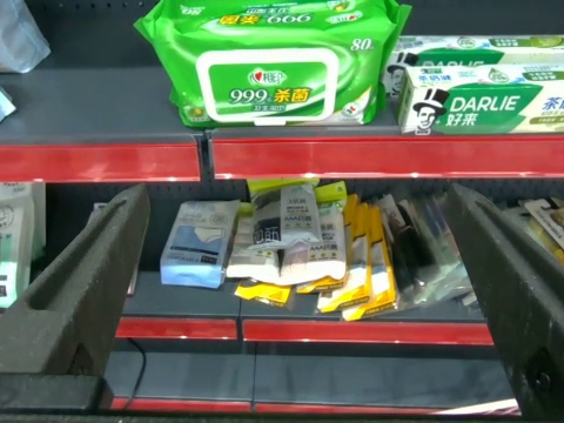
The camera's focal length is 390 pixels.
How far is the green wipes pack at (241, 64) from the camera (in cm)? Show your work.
Real size: about 18.2 cm
Edges: (162, 64), (381, 64)
Apparent size = 381 - 162 = 219 px
Distance from the camera = focal length * real size / apparent size = 390 * 18.2 / 219 = 32.4 cm
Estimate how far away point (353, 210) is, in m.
0.778
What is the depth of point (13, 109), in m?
0.438
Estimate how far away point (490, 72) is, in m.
0.349
